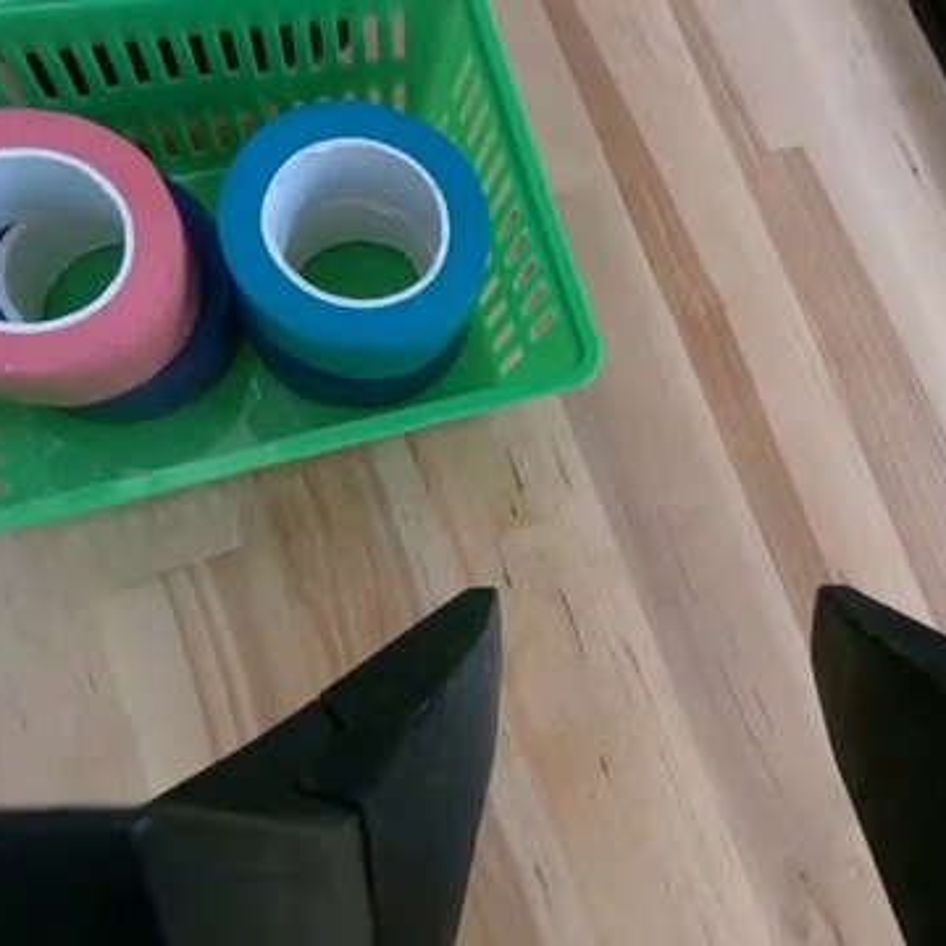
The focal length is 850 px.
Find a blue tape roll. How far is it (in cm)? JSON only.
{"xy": [348, 174], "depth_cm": 20.6}
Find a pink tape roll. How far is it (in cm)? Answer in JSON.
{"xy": [9, 166], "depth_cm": 18.0}
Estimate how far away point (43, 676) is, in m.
0.204
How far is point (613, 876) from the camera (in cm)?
22.6
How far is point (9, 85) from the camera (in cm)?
19.5
